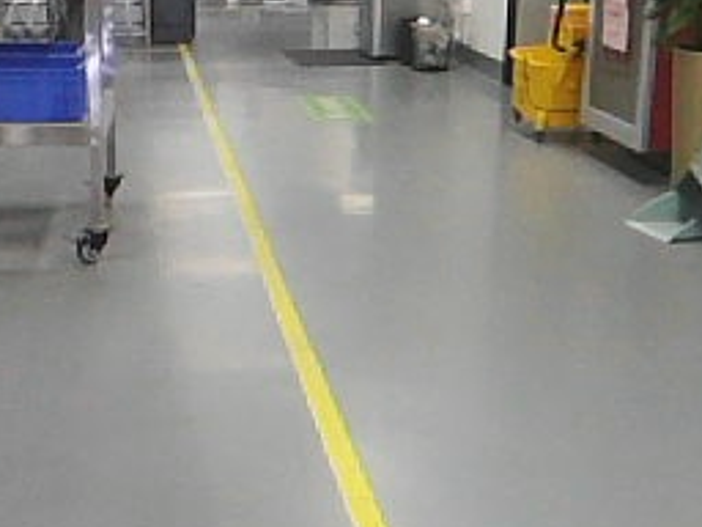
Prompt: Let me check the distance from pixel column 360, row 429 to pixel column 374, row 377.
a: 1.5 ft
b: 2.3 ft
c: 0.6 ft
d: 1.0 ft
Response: d: 1.0 ft

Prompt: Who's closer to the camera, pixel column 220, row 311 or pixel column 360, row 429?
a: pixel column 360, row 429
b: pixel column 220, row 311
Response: a: pixel column 360, row 429

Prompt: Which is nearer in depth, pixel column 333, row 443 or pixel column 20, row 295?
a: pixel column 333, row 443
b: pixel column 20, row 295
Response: a: pixel column 333, row 443

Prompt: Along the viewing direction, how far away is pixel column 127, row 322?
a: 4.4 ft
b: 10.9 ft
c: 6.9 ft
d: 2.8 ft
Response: b: 10.9 ft

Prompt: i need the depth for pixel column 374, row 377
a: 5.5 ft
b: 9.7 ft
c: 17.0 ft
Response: b: 9.7 ft

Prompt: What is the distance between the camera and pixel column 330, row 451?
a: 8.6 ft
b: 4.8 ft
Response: a: 8.6 ft

